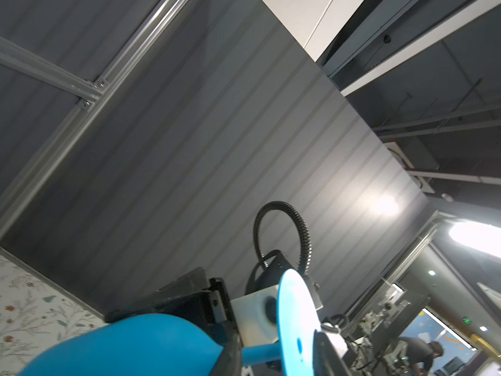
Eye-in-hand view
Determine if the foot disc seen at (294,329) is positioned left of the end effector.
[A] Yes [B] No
B
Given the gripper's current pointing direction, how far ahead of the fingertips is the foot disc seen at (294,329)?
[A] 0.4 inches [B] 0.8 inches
B
